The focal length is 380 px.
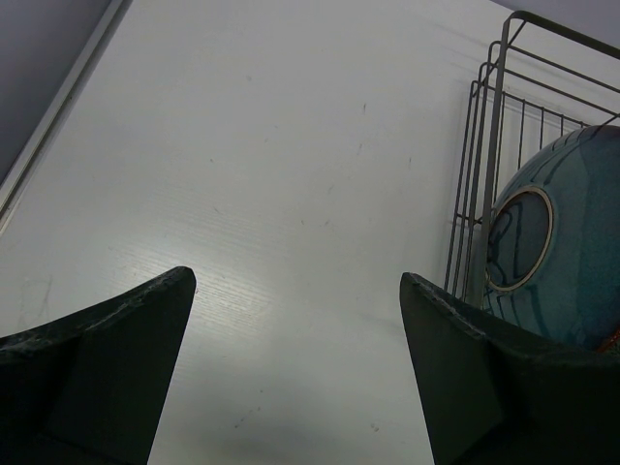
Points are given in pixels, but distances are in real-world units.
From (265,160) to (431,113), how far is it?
22.1cm

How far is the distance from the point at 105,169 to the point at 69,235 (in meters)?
0.074

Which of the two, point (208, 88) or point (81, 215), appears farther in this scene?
point (208, 88)

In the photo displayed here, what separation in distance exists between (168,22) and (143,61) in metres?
0.059

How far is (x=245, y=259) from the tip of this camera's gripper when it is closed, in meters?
0.243

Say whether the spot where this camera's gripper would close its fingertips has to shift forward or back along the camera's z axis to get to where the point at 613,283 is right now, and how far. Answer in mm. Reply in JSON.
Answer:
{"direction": "forward", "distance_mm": 87}

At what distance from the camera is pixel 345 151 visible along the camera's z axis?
43.7cm

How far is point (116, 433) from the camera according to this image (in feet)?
0.307

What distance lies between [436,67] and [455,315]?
0.484 metres

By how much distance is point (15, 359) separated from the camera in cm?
6.1

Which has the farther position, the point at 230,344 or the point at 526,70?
the point at 526,70

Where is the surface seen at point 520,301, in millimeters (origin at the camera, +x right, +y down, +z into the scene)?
(163, 51, 292)

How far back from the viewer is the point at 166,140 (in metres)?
0.398

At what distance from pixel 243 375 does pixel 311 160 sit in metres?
0.235

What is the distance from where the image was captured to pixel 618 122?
1.769ft

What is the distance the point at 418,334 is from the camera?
0.125 m

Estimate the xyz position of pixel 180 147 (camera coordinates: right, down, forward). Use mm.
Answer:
(-136, -93, 399)

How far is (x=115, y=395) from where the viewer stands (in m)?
0.093

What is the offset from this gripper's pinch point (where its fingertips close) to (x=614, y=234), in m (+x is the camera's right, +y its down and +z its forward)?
(0.203, -0.017, 0.093)

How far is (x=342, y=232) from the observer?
0.412 meters

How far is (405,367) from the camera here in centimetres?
39.1

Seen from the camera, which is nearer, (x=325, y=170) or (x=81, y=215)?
(x=81, y=215)

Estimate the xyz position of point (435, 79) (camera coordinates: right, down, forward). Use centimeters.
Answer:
(16.3, -20.3, 49.0)

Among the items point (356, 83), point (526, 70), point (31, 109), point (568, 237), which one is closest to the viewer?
point (568, 237)

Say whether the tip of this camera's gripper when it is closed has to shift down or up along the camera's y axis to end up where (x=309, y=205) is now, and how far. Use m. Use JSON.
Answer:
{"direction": "up", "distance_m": 0.049}

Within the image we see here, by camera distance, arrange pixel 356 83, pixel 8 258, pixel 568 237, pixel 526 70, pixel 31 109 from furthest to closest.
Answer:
1. pixel 526 70
2. pixel 356 83
3. pixel 31 109
4. pixel 8 258
5. pixel 568 237

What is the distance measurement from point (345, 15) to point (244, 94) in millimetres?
181
